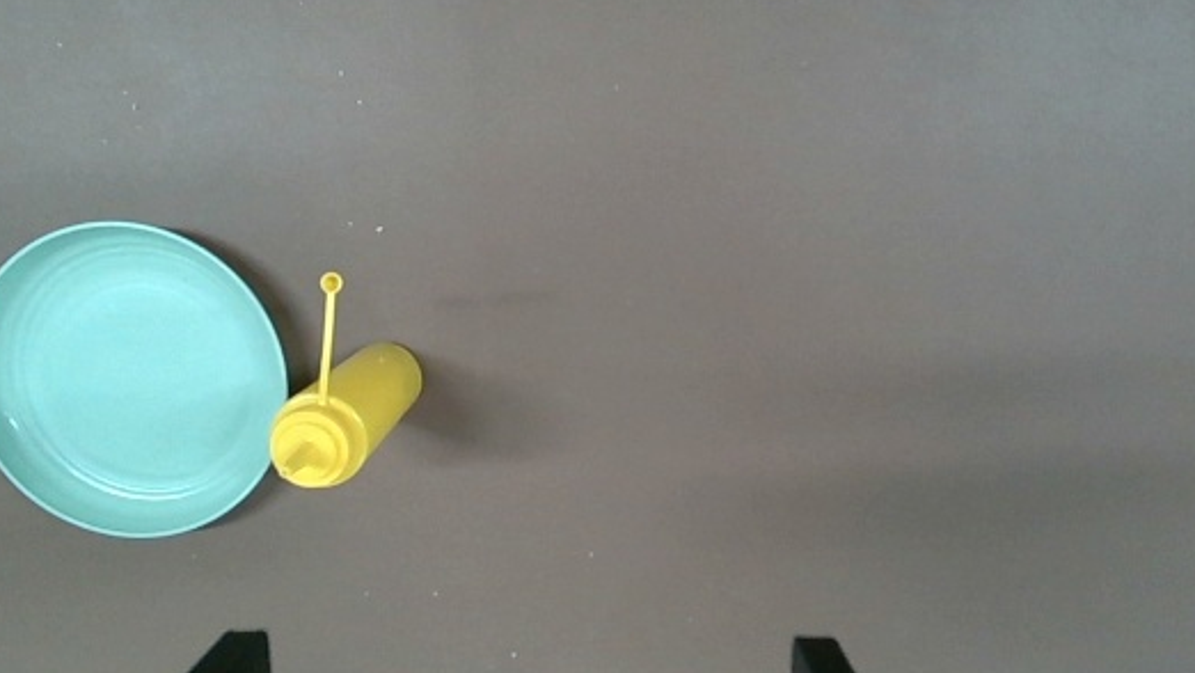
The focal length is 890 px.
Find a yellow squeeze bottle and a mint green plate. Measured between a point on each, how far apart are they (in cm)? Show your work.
Yellow squeeze bottle: at (330, 426), depth ≈ 41.4 cm
Mint green plate: at (122, 358), depth ≈ 55.6 cm
Gap across the image ≈ 17.8 cm
Depth gap = 55.6 − 41.4 = 14.2 cm
Straight-line distance = √(gap across the image² + depth gap²) = √(17.8² + 14.2²) = 22.8 cm
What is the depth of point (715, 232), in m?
0.544
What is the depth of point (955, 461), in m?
0.568
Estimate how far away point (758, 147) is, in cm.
53.6
